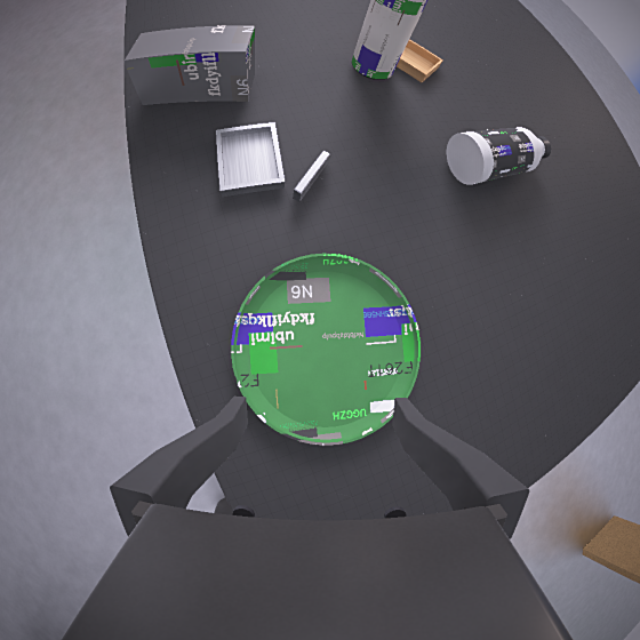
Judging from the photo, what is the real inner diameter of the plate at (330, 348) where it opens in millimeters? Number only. 152
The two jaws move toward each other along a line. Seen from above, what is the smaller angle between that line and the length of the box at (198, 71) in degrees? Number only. 2
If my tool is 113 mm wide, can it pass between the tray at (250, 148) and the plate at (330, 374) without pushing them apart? no
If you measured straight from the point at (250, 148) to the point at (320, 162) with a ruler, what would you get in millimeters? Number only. 70
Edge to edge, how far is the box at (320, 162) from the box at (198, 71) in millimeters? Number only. 108
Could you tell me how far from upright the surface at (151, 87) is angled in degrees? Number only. 0
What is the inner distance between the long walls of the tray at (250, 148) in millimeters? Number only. 49
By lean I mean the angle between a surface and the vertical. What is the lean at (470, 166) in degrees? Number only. 0
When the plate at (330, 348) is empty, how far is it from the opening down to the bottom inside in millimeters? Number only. 10
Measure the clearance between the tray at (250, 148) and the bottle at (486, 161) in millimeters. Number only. 177
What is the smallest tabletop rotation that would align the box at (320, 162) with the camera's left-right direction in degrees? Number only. 60
